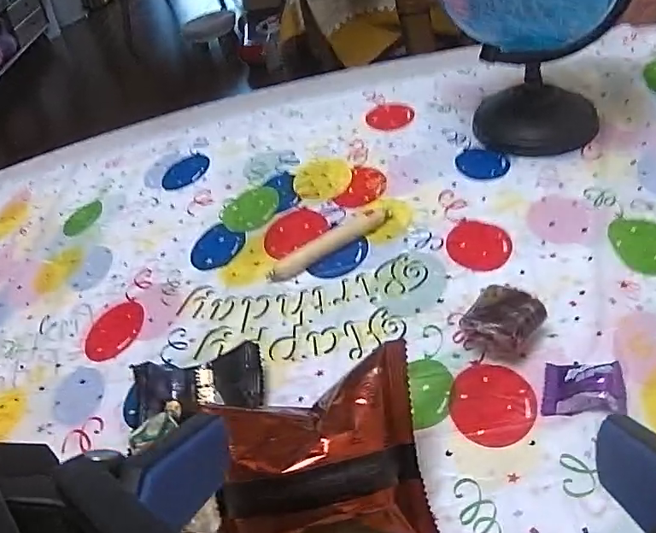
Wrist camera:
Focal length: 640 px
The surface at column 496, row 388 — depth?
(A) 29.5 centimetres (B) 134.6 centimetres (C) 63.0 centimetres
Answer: A
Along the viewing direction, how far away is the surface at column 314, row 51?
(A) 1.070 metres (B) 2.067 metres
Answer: B
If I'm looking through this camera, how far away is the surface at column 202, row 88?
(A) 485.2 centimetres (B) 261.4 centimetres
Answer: B
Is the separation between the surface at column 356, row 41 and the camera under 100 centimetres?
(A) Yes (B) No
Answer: B
